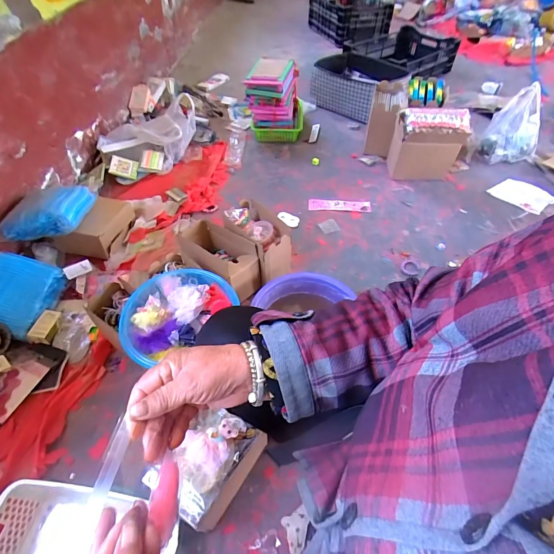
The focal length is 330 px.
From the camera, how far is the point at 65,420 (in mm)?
773

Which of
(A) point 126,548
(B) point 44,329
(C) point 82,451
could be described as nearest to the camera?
(A) point 126,548

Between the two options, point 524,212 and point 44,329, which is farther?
point 524,212

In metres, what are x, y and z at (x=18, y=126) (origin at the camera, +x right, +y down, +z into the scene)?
(-0.815, -0.475, 1.052)

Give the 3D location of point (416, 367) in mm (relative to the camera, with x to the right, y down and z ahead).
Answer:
(112, 73, 268)

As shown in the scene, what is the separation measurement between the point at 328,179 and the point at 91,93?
1.109 meters

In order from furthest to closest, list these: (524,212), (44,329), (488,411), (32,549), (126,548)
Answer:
(524,212) → (44,329) → (32,549) → (126,548) → (488,411)

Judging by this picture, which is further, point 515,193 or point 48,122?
point 515,193

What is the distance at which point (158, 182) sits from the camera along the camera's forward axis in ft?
4.653

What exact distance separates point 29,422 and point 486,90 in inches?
102.12

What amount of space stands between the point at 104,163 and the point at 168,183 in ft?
0.847

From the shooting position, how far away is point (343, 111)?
176.2 cm

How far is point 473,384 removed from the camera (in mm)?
197

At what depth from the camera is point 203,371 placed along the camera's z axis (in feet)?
0.989

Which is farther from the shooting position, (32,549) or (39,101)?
(39,101)

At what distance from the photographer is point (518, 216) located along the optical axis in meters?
1.237

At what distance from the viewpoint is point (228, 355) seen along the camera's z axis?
31.3 centimetres

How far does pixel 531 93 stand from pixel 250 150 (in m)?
1.184

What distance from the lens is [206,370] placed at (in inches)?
11.88

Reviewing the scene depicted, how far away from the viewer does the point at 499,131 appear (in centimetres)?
144.9

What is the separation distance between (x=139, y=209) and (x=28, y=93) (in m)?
0.475

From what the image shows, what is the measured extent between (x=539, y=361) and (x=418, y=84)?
5.374 ft

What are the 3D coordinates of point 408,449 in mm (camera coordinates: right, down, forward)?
(87, 114, 221)
